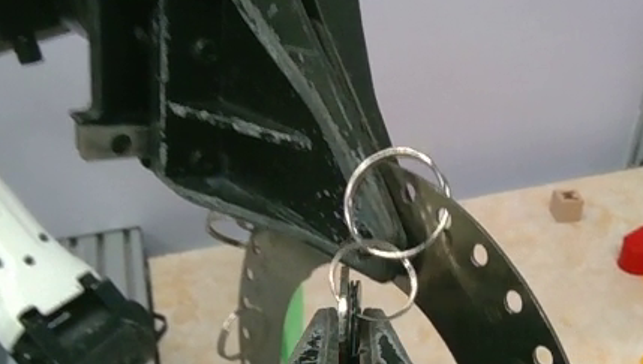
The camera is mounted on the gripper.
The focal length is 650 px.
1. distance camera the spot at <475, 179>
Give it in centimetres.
89.4 centimetres from the camera.
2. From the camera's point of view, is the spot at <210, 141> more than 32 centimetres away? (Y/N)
N
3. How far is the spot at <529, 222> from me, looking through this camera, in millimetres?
Around 783 millimetres.
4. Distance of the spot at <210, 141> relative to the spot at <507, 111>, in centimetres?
Somewhere around 72.9 centimetres.
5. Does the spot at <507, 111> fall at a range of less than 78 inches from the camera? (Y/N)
Y
